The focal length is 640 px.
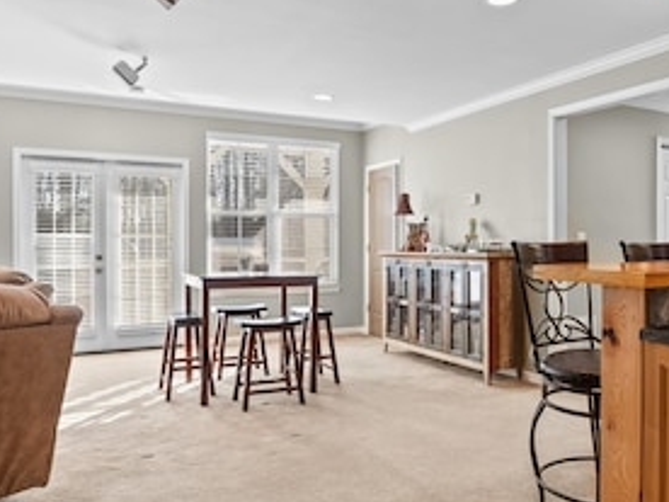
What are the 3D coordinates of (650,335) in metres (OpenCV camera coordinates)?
(0.77, 0.20, 1.47)

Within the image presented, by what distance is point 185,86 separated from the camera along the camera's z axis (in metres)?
5.85

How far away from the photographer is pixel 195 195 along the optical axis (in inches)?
276

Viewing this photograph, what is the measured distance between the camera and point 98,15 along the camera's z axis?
13.3ft

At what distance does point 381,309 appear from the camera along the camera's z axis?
7127 millimetres

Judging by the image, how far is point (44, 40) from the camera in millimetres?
4615

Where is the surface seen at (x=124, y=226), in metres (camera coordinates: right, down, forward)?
(-2.04, -0.25, 6.79)

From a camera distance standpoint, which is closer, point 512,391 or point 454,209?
point 512,391

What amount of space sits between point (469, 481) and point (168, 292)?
471 centimetres

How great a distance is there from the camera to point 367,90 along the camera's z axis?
5.72 m

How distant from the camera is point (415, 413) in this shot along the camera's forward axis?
405 centimetres

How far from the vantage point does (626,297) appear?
1.56 metres

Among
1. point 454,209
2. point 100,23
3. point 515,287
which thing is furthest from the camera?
point 454,209

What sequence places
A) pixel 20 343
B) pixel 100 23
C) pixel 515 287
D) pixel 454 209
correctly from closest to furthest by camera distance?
pixel 20 343 < pixel 100 23 < pixel 515 287 < pixel 454 209

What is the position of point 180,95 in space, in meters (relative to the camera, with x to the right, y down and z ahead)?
(-1.39, -1.46, 6.27)

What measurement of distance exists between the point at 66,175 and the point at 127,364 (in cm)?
197

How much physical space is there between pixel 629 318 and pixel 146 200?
599 cm

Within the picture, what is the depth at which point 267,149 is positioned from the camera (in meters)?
7.40

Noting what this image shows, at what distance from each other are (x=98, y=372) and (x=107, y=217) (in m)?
1.72

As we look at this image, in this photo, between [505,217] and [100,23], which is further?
[505,217]

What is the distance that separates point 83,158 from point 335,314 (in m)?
3.13

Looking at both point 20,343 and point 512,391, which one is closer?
point 20,343

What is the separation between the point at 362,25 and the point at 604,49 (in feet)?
5.53
